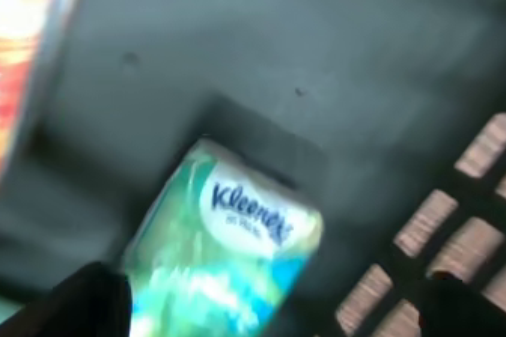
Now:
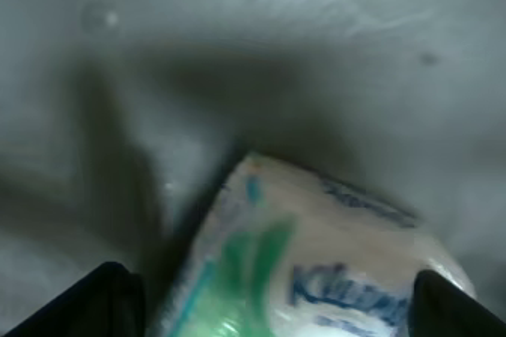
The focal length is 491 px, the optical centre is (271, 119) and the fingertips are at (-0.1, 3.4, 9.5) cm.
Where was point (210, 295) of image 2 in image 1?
[170, 199]
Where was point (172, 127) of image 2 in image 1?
[160, 123]
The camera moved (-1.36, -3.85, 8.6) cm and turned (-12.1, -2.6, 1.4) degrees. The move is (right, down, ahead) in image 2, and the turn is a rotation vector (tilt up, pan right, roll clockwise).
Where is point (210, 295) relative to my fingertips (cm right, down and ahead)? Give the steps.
Same point in image 1: (170, 199)
Lens distortion: small
Corrected for the turn = (170, 199) rotated by (12.1, 2.6, -1.4) degrees = (195, 96)
Parallax in y = 96 - 295 = -199 px
Pixels from centre = 96 - 119 = -23 px
Depth = (focal length * move down - pixels from centre * move ahead) / parallax = (491 * (-3.85) - (-23) * 8.6) / (-199) = (-1890.35 - (-197.8)) / (-199) = -1692.55 / (-199) = 8.5 cm
Right of the camera = (x - centre x) * depth / focal length = (210 - 271) * 8.5 / 491 = -1.1 cm
Down from the camera = (y - centre y) * depth / focal length = (295 - 119) * 8.5 / 491 = 3.0 cm
From the fingertips = (right, down, depth) - fingertips = (-1.1, 3.0, 8.5) - (-0.1, 3.4, 9.5) = (-1.0, -0.4, -1.0) cm
Would the fingertips close on that exact spot? yes
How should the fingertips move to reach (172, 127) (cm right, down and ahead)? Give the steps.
Same point in image 1: (160, 123)
Lens distortion: small
Corrected for the turn = (160, 123) rotated by (12.1, 2.6, -1.4) degrees = (180, 21)
Parallax in y = 21 - 127 = -106 px
Pixels from centre = 21 - 119 = -98 px
Depth = (focal length * move down - pixels from centre * move ahead) / parallax = (491 * (-3.85) - (-98) * 8.6) / (-106) = (-1890.35 - (-842.8)) / (-106) = -1047.55 / (-106) = 9.9 cm
Right of the camera = (x - centre x) * depth / focal length = (172 - 271) * 9.9 / 491 = -2.0 cm
Down from the camera = (y - centre y) * depth / focal length = (127 - 119) * 9.9 / 491 = 0.2 cm
From the fingertips = (right, down, depth) - fingertips = (-2.0, 0.2, 9.9) - (-0.1, 3.4, 9.5) = (-1.9, -3.2, 0.4) cm
Would the fingertips close on that exact spot? no
